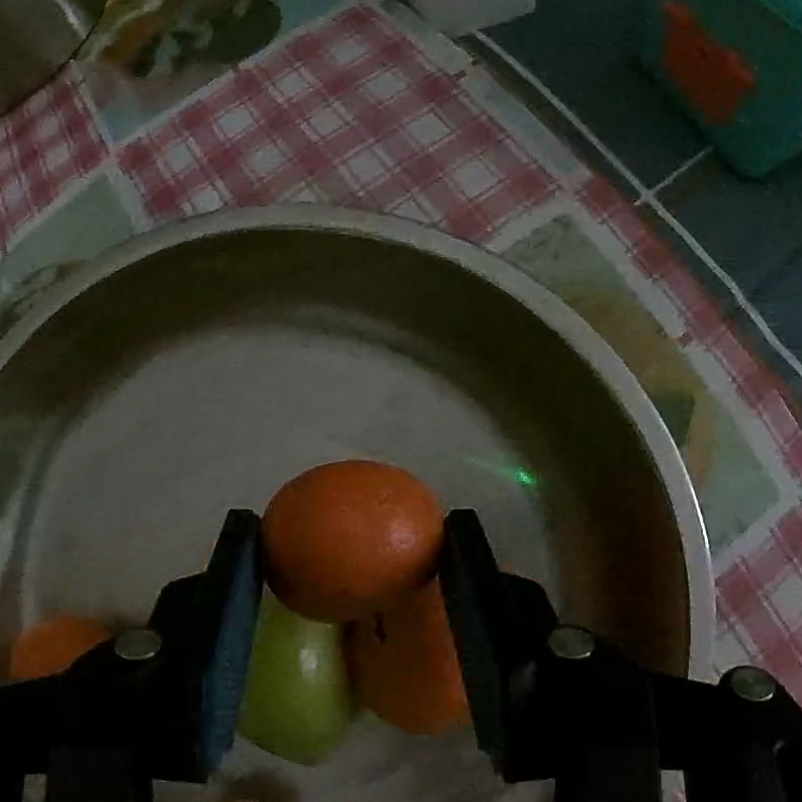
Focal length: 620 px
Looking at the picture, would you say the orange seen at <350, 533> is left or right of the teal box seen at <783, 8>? Left.
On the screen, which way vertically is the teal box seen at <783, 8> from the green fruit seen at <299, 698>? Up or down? Up.
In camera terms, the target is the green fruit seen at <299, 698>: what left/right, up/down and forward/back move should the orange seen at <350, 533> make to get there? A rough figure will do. 1 cm left; 5 cm down; 2 cm forward.
